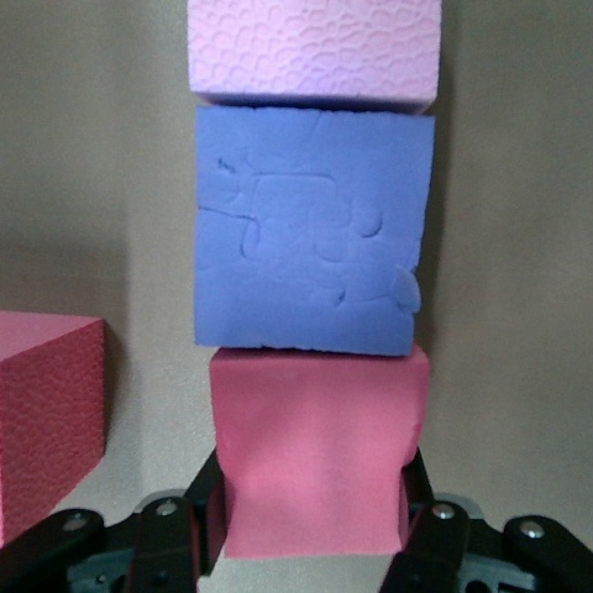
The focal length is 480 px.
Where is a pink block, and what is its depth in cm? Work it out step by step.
Position in the image: (320, 429)
Edges: (219, 453), (413, 452)
Size in the image = sqrt((413 - 219)^2 + (453 - 452)^2) = 194 px
Actual size: about 5.3 cm
Distance from the camera = focal length * actual size / size in the image = 480 * 5.3 / 194 = 13.1 cm
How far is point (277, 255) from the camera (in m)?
0.123
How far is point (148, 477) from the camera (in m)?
0.195
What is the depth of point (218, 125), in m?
0.117
